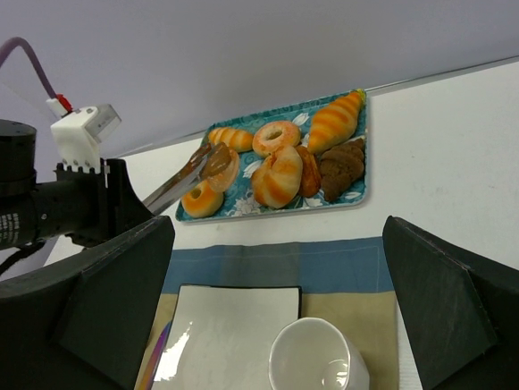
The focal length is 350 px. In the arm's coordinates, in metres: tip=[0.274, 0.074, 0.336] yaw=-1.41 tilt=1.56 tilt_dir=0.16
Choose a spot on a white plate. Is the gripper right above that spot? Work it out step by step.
White plate: pixel (223, 332)
Spot straight below the gripper: (405, 374)
Offset right in the picture ≈ -0.233 m
Offset up in the picture ≈ 0.071 m
Picture right, in the arm's axes = (cos(yaw), sin(yaw)) = (cos(-1.41), sin(-1.41)) = (0.160, -0.987)
Picture up, in the arm's axes = (-sin(yaw), cos(yaw)) = (0.987, 0.160)
Move = offset right · picture right + offset up · picture up = -0.233 · (0.160, -0.987) + 0.071 · (0.987, 0.160) = (0.033, 0.241) m
Target = tip + move = (0.274, 0.074) + (0.033, 0.241) = (0.307, 0.315) m
Length of the move = √(0.033² + 0.241²) = 0.243 m
Lined up (within 0.02 m)? 0.243 ≥ 0.02, so no
